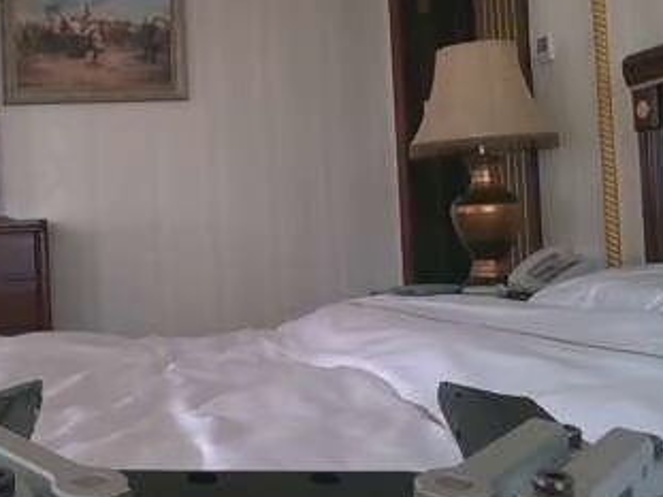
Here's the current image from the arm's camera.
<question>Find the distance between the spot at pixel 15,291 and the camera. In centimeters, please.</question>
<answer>about 292.9 cm</answer>
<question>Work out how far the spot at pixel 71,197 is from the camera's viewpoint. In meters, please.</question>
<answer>about 3.436 m</answer>
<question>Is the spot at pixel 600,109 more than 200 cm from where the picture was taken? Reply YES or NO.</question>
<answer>YES</answer>
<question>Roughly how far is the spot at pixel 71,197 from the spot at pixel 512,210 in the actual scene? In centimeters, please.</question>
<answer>about 185.6 cm</answer>
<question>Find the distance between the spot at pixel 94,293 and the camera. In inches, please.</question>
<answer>about 136.5 in</answer>
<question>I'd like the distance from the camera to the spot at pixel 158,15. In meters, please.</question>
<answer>about 3.528 m</answer>
